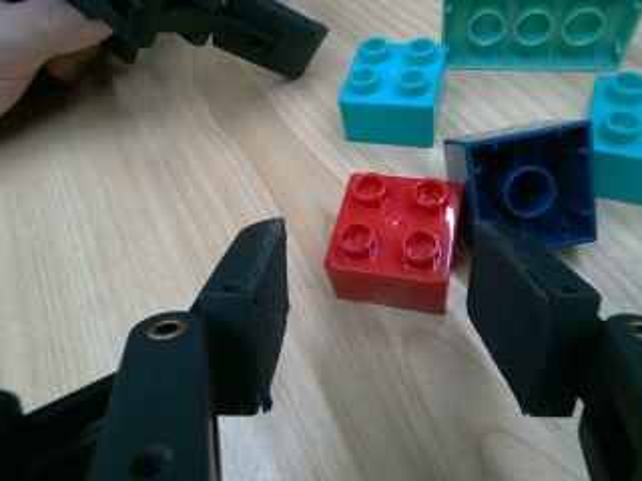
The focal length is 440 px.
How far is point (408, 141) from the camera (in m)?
0.152
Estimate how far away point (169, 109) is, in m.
0.189
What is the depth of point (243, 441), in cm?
11.0
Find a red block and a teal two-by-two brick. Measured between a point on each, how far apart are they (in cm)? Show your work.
Red block: at (388, 259), depth ~ 11.0 cm
Teal two-by-two brick: at (390, 95), depth ~ 14.2 cm
Offset in the image plane ~ 5.2 cm
Depth offset = 14.2 - 11.0 = 3.2 cm
Total distance = sqrt(offset in the image plane**2 + depth offset**2) = sqrt(5.2**2 + 3.2**2) = 6.1 cm
